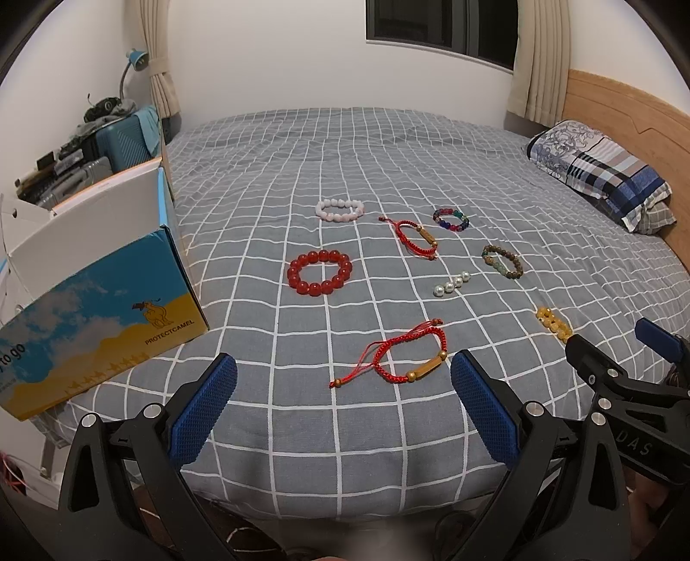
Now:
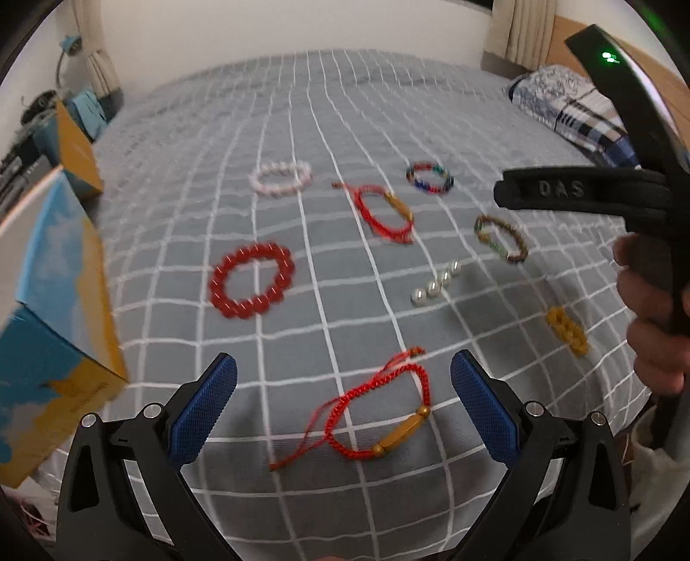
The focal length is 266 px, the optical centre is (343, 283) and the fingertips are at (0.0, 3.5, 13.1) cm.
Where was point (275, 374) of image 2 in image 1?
[338, 328]
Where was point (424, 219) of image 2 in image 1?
[445, 245]
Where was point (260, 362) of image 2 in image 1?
[327, 319]
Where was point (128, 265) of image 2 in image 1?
[214, 252]
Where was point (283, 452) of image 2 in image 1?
[340, 374]
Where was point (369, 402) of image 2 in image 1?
[403, 348]
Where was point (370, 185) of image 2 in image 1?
[406, 221]
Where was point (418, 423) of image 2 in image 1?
[439, 364]
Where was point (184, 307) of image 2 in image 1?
[267, 283]
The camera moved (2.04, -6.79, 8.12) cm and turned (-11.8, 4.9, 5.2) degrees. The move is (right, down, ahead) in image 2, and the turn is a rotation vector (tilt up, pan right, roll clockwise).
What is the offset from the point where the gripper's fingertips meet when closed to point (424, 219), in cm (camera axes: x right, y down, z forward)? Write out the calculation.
Match in image 1: (445, 245)
Lens distortion: small
Without the rotation = (445, 245) rotated by (11.8, -4.9, -5.2) degrees = (418, 180)
Parallax in y = 180 - 219 = -39 px
Pixels from centre = 180 - 283 = -103 px
Depth = (focal length * move down - pixels from centre * move ahead) / parallax = (266 * (-6.79) - (-103) * 8.12) / (-39) = (-1806.14 - (-836.36)) / (-39) = -969.78 / (-39) = 24.9 cm
Right of the camera ~ 8.1 cm
Down from the camera ~ -6.3 cm
Offset = (right, down, depth) - fingertips = (8.1, -6.3, 24.9) - (0.0, 3.5, 13.1) = (8.1, -9.8, 11.8) cm
Between the fingers? no
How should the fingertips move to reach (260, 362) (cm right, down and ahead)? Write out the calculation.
Match in image 1: (327, 319)
Lens distortion: small
Without the rotation = (327, 319) rotated by (11.8, -4.9, -5.2) degrees = (305, 266)
Parallax in y = 266 - 362 = -96 px
Pixels from centre = 266 - 283 = -17 px
Depth = (focal length * move down - pixels from centre * move ahead) / parallax = (266 * (-6.79) - (-17) * 8.12) / (-96) = (-1806.14 - (-138.04)) / (-96) = -1668.1 / (-96) = 17.4 cm
Right of the camera ~ -5.8 cm
Down from the camera ~ 5.5 cm
Offset = (right, down, depth) - fingertips = (-5.8, 5.5, 17.4) - (0.0, 3.5, 13.1) = (-5.8, 2.0, 4.3) cm
Between the fingers? no
